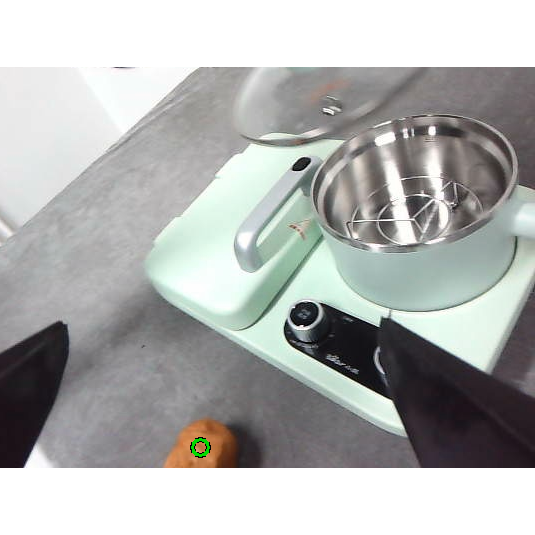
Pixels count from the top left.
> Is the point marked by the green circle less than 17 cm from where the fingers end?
no
